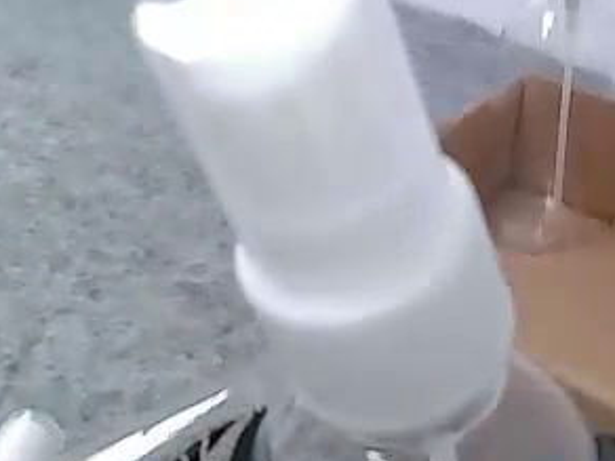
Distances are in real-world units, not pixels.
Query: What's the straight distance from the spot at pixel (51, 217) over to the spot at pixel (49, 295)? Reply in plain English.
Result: I get 4.7 centimeters.
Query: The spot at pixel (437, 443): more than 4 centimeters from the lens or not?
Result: Yes.
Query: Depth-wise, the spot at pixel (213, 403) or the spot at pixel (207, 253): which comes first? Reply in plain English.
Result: The spot at pixel (213, 403) is closer.
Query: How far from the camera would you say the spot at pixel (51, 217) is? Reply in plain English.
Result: Roughly 36.9 centimeters.
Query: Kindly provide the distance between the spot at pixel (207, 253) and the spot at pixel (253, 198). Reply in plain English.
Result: Best guess: 28.0 centimeters.
